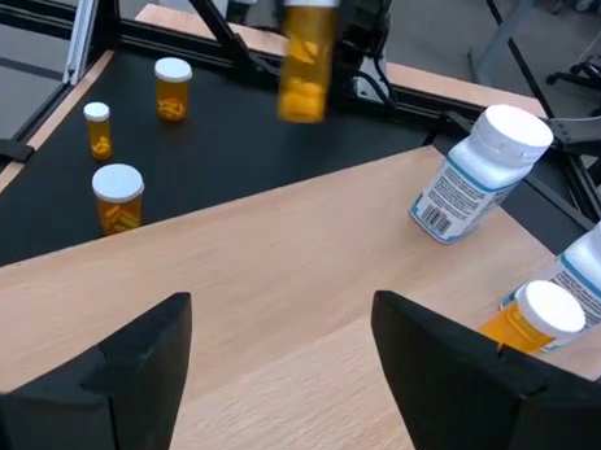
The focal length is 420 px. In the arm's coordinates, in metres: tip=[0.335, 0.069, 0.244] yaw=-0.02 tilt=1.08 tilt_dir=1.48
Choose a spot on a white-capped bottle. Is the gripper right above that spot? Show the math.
White-capped bottle: pixel (488, 162)
Going straight down, the gripper lands at: (233, 429)
Gap right in the picture ≈ 0.139 m
Gap up in the picture ≈ 0.133 m
Picture right, in the arm's axes = (cos(yaw), sin(yaw)) = (cos(-0.02), sin(-0.02)) = (1.000, -0.020)
Picture up, in the arm's axes = (-sin(yaw), cos(yaw)) = (0.020, 1.000)
Move = gap right * picture right + gap up * picture up = 0.139 * (1.000, -0.020) + 0.133 * (0.020, 1.000) = (0.142, 0.130) m
Target = tip + move = (0.335, 0.069) + (0.142, 0.130) = (0.477, 0.199) m
Distance to move = sqrt(0.142^2 + 0.130^2) = 0.193 m
Lined up (within 0.02 m)? 0.193 >= 0.02, so no
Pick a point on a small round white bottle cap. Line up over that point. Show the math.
Small round white bottle cap: pixel (116, 180)
Going straight down, the gripper lands at: (233, 429)
Gap right in the picture ≈ -0.104 m
Gap up in the picture ≈ 0.234 m
Picture right, in the arm's axes = (cos(yaw), sin(yaw)) = (cos(-0.02), sin(-0.02)) = (1.000, -0.020)
Picture up, in the arm's axes = (-sin(yaw), cos(yaw)) = (0.020, 1.000)
Move = gap right * picture right + gap up * picture up = -0.104 * (1.000, -0.020) + 0.234 * (0.020, 1.000) = (-0.099, 0.236) m
Target = tip + move = (0.335, 0.069) + (-0.099, 0.236) = (0.236, 0.305) m
Distance to move = sqrt((-0.099)^2 + 0.236^2) = 0.256 m
Lined up before moving (within 0.02 m)? 0.256 >= 0.02, so no
